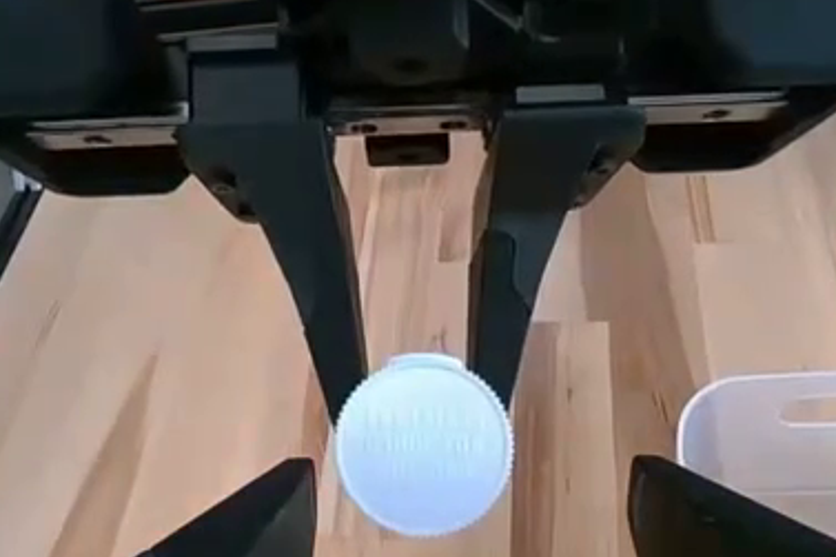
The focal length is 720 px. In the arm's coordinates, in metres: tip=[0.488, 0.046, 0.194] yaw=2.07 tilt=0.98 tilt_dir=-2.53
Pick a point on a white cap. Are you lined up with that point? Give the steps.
White cap: pixel (422, 444)
Spot straight below the gripper: (483, 483)
Offset right in the picture ~ -0.008 m
Offset up in the picture ~ 0.002 m
Picture right, in the arm's axes = (cos(yaw), sin(yaw)) = (cos(2.07), sin(2.07)) = (-0.479, 0.878)
Picture up, in the arm's axes = (-sin(yaw), cos(yaw)) = (-0.878, -0.479)
Move = offset right * picture right + offset up * picture up = -0.008 * (-0.479, 0.878) + 0.002 * (-0.878, -0.479) = (0.002, -0.008) m
New position = tip + move = (0.488, 0.046) + (0.002, -0.008) = (0.490, 0.038) m
Length of the move = sqrt(0.002**2 + (-0.008)**2) = 0.008 m
Lined up (within 0.02 m)? 0.008 < 0.02, so yes
